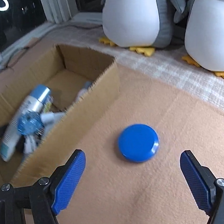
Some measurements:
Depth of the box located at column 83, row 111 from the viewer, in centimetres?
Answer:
Roughly 16.4 cm.
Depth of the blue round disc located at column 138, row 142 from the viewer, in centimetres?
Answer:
Roughly 17.5 cm.
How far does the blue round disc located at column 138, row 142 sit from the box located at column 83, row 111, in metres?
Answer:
Roughly 0.075 m.
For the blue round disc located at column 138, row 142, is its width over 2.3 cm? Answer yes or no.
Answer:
Yes.
